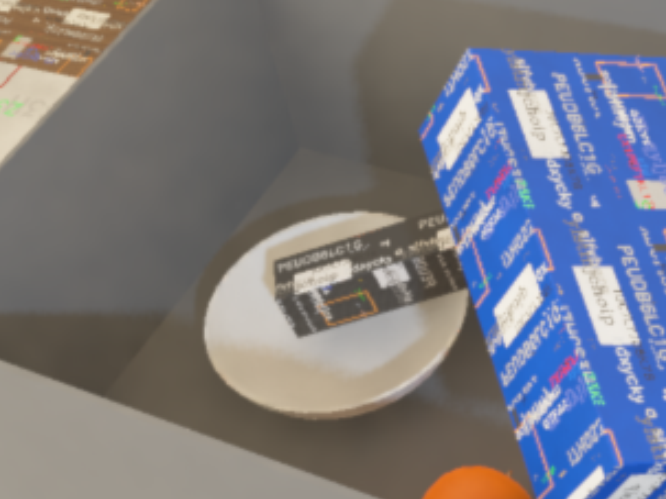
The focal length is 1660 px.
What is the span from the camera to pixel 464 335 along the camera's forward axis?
3.724ft

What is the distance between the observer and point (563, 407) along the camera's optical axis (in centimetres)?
77.1

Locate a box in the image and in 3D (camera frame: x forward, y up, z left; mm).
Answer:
(368, 273), at (1084, -16, -23)

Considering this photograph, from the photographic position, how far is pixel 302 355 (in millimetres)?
1148

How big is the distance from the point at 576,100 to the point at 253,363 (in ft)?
1.20

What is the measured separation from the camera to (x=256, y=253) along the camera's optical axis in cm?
116.9

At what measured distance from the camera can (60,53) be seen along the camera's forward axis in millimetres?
2902

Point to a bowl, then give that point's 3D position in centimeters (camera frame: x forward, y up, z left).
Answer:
(326, 355), at (114.3, -7.2, 0.5)

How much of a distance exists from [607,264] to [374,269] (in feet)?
0.99

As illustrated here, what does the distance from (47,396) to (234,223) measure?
0.39 m

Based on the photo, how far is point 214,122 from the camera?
1.20 meters

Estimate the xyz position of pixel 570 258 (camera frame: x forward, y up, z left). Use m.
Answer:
(0.792, -0.004, -0.113)

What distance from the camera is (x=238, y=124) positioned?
4.023ft

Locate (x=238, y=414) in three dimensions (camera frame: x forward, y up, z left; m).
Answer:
(1.127, -0.111, 0.064)

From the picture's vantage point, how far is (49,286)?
3.557 feet
